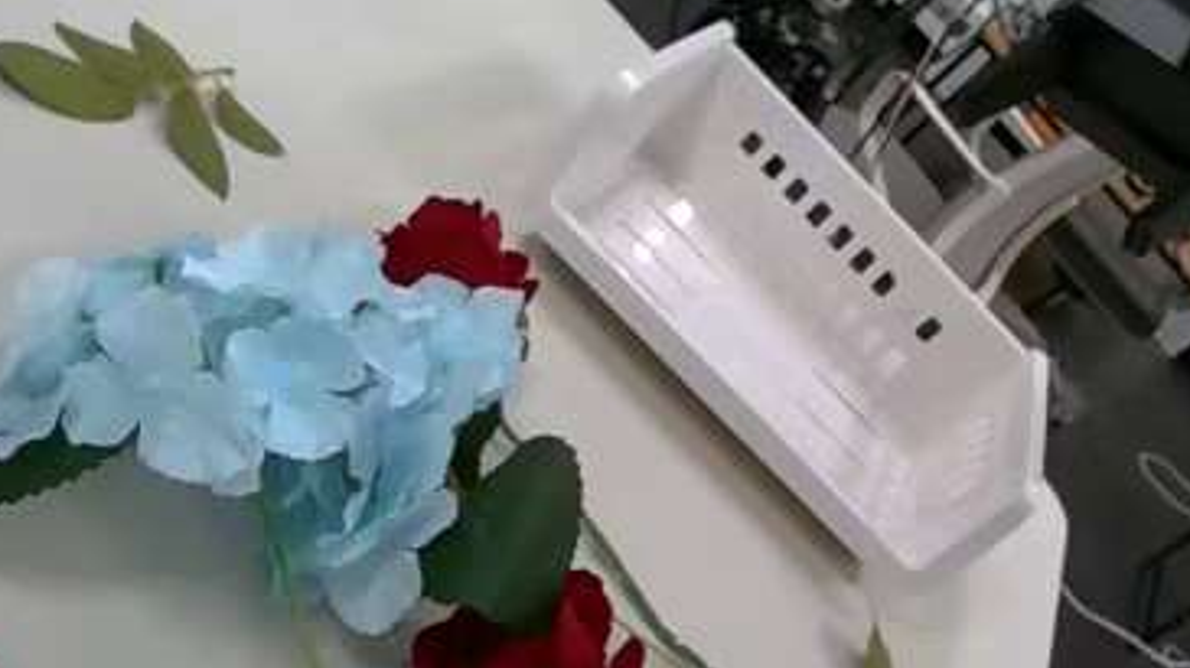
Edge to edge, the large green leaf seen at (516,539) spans 0.05 m.
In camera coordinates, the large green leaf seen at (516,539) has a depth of 0.50 m.
